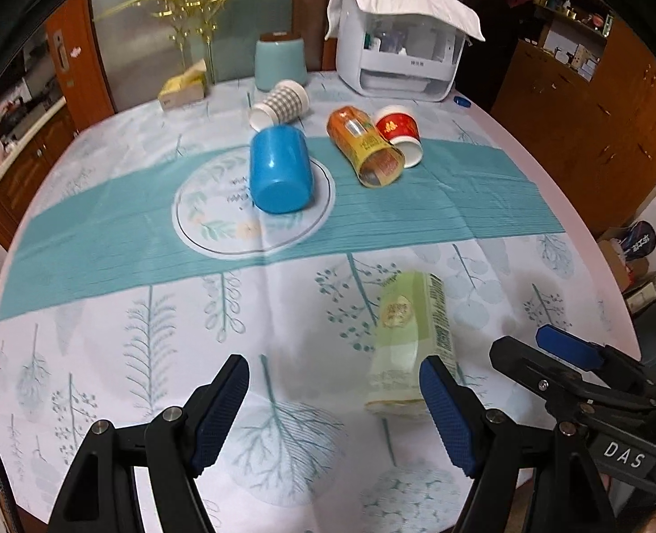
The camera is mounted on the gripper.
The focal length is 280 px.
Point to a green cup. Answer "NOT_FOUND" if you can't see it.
(x=411, y=343)
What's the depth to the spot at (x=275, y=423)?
18.4 cm.
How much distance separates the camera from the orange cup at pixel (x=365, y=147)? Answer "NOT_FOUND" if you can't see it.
29.6 cm.
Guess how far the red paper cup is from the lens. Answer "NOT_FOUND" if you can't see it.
33.2 cm.
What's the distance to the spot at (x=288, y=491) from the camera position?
15.4 cm.
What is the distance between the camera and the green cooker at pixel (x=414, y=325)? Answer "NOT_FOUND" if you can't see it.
NOT_FOUND
